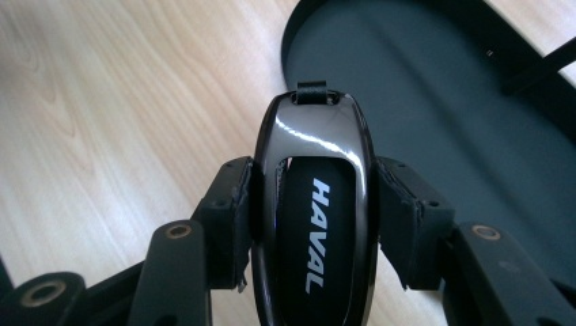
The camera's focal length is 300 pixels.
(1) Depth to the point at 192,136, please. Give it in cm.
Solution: 24.3 centimetres
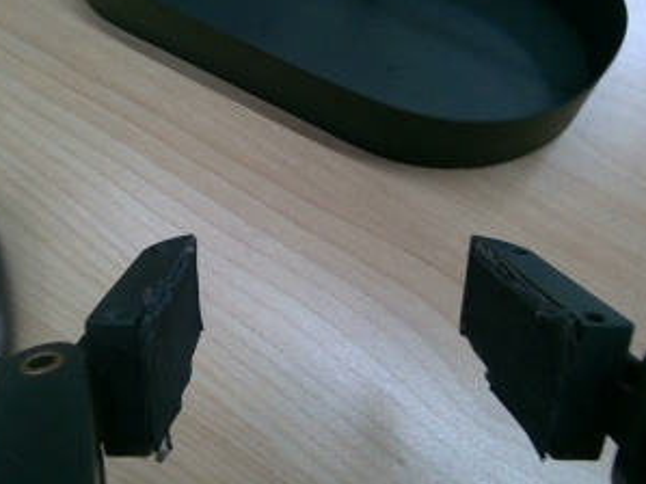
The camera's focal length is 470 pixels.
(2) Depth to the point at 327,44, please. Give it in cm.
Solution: 24.0 centimetres
